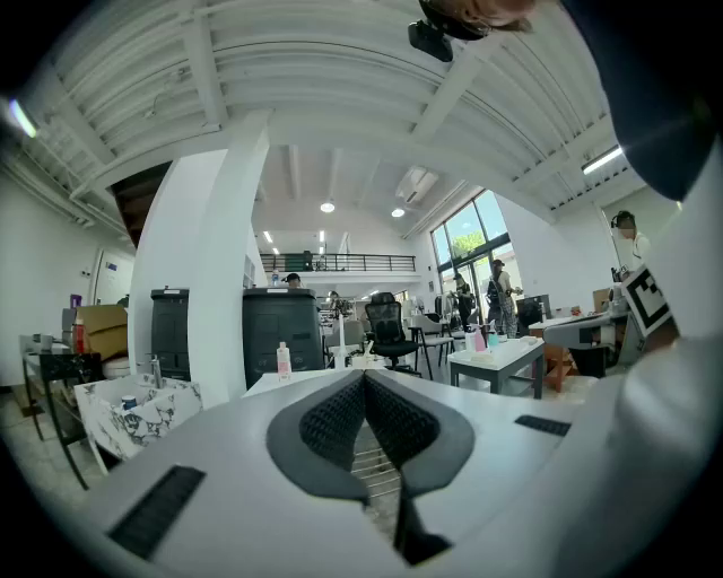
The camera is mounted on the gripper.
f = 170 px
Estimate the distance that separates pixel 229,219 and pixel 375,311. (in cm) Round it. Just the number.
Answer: 194
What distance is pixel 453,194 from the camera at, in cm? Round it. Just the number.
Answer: 475
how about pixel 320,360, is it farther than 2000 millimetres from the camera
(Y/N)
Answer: N.
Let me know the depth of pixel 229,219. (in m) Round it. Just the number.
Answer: 0.76
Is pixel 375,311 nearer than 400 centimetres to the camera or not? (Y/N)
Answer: Y.
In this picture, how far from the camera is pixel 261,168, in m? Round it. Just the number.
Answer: 1.10
